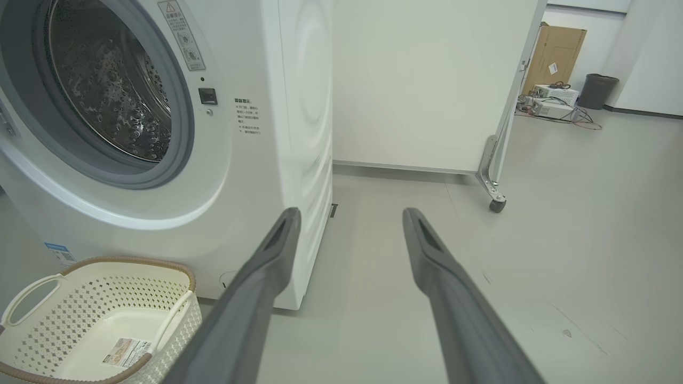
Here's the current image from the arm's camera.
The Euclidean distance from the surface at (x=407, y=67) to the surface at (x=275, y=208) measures 0.735m.
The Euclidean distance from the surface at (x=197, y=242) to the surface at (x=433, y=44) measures 0.889m.
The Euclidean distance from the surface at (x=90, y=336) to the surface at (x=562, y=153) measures 2.167m.
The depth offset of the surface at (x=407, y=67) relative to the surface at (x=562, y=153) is -0.628m.
